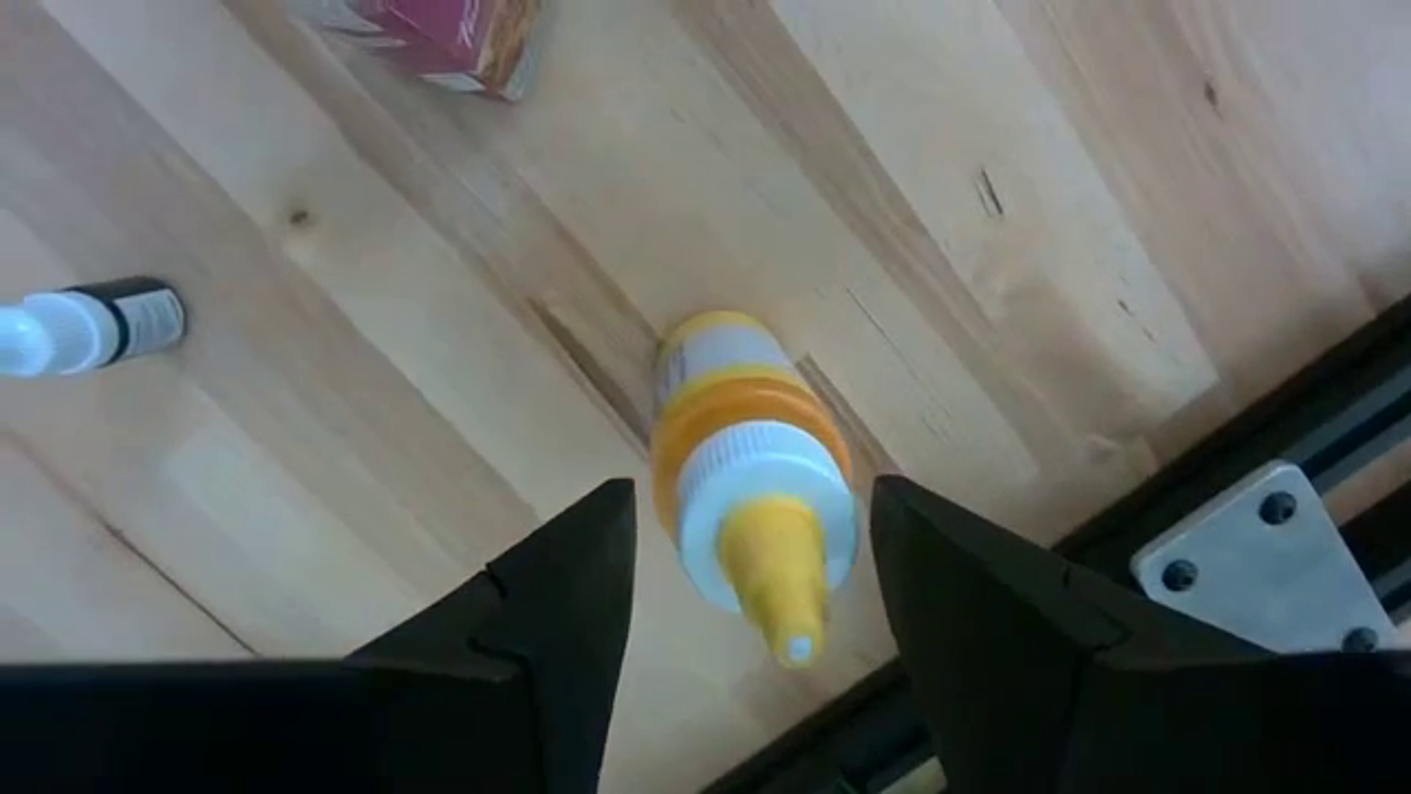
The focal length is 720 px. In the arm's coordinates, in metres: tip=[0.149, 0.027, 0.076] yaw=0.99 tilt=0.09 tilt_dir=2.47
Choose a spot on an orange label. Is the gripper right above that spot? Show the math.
Orange label: pixel (715, 402)
Spot straight below the gripper: (770, 515)
Error right in the image ≈ -0.007 m
Error up in the image ≈ 0.013 m
Image right, in the arm's axes = (cos(yaw), sin(yaw)) = (cos(0.99), sin(0.99)) = (0.549, 0.836)
Image up, in the arm's axes = (-sin(yaw), cos(yaw)) = (-0.836, 0.549)
Move = error right · image right + error up · image up = -0.007 · (0.549, 0.836) + 0.013 · (-0.836, 0.549) = (-0.015, 0.001) m
Goal = tip + move = (0.149, 0.027) + (-0.015, 0.001) = (0.134, 0.028) m
Distance to move = √((-0.015)² + 0.001²) = 0.015 m
Lined up (within 0.02 m)? 0.015 < 0.02, so yes
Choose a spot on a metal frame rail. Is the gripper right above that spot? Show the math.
Metal frame rail: pixel (1233, 477)
Spot straight below the gripper: (770, 515)
Error right in the image ≈ 0.131 m
Error up in the image ≈ -0.025 m (measured in the arm's xy plane; from this camera angle, the point appears above the landing spot)
Image right, in the arm's axes = (cos(yaw), sin(yaw)) = (cos(0.99), sin(0.99)) = (0.549, 0.836)
Image up, in the arm's axes = (-sin(yaw), cos(yaw)) = (-0.836, 0.549)
Move = error right · image right + error up · image up = 0.131 · (0.549, 0.836) + (-0.025) · (-0.836, 0.549) = (0.093, 0.096) m
Goal = tip + move = (0.149, 0.027) + (0.093, 0.096) = (0.242, 0.123) m
Distance to move = √(0.093² + 0.096²) = 0.134 m
Lined up (within 0.02 m)? 0.134 ≥ 0.02, so no
